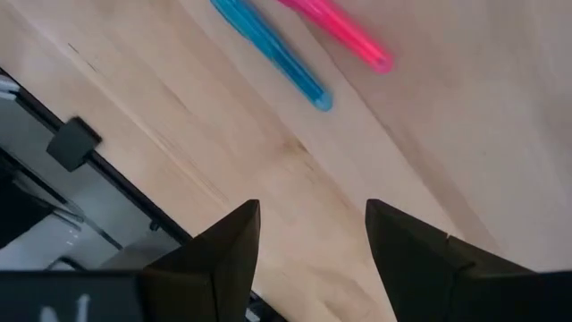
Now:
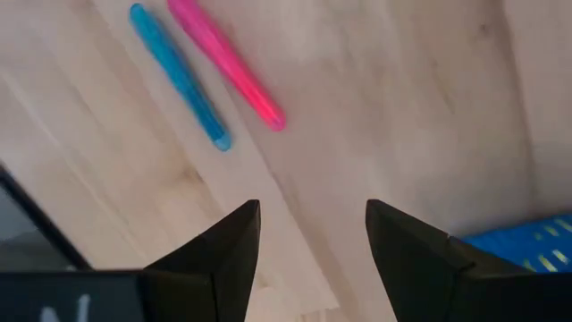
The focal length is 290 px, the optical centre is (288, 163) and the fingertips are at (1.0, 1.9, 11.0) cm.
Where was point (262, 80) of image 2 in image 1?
[360, 21]
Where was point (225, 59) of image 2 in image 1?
[313, 3]
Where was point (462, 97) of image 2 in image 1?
out of view
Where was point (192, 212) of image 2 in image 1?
[298, 184]
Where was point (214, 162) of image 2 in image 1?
[315, 126]
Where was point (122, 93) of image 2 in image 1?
[210, 77]
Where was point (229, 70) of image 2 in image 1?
[318, 13]
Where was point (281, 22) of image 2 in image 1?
out of view
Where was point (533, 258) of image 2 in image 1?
out of view
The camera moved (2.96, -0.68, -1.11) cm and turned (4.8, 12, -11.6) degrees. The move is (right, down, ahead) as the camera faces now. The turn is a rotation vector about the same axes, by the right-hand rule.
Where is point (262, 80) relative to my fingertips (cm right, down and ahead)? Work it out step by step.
Match in image 1: (360, 21)
Lens distortion: small
With the camera's turn undone = (360, 21) rotated by (-4.8, -12, 11.6) degrees = (319, 65)
Shift in x = 319 − 262 = 57 px
Pixels from centre = 319 − 288 = 31 px
Depth = (focal length × move right − pixels from centre × move ahead) ÷ shift = (290 × 2.96 − 31 × (-1.11)) ÷ 57 = (858.4 − (-34.41)) ÷ 57 = 892.81 ÷ 57 = 15.7 cm
Right of the camera = (x − centre x) × depth ÷ focal length = (262 − 288) × 15.7 ÷ 290 = -1.4 cm
Down from the camera = (y − centre y) × depth ÷ focal length = (80 − 163) × 15.7 ÷ 290 = -4.5 cm
From the fingertips = (right, down, depth) − fingertips = (-1.4, -4.5, 15.7) − (1.0, 1.9, 11.0) = (-2.4, -6.4, 4.7) cm
If I closed now, would that point be between the fingertips? no
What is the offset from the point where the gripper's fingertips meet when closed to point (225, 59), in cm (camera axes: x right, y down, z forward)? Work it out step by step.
Match in image 1: (313, 3)
Lens distortion: small
With the camera's turn undone = (313, 3) rotated by (-4.8, -12, 11.6) degrees = (281, 36)
Shift in x = 281 − 225 = 56 px
Pixels from centre = 281 − 288 = -7 px
Depth = (focal length × move right − pixels from centre × move ahead) ÷ shift = (290 × 2.96 − (-7) × (-1.11)) ÷ 56 = (858.4 − 7.77) ÷ 56 = 850.63 ÷ 56 = 15.2 cm
Right of the camera = (x − centre x) × depth ÷ focal length = (225 − 288) × 15.2 ÷ 290 = -3.3 cm
Down from the camera = (y − centre y) × depth ÷ focal length = (59 − 163) × 15.2 ÷ 290 = -5.5 cm
From the fingertips = (right, down, depth) − fingertips = (-3.3, -5.5, 15.2) − (1.0, 1.9, 11.0) = (-4.3, -7.4, 4.2) cm
If I closed now, would that point be between the fingertips? no
